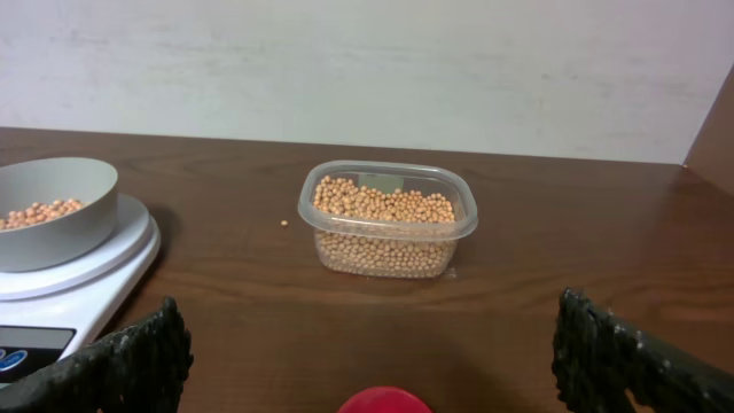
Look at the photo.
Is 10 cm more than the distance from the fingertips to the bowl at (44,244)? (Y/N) N
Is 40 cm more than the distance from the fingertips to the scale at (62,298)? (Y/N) Y
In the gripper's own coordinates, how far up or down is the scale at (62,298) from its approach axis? 11.0 cm down
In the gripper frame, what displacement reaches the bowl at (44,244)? 22.8 cm left; 6.4 cm down; 15.3 cm forward
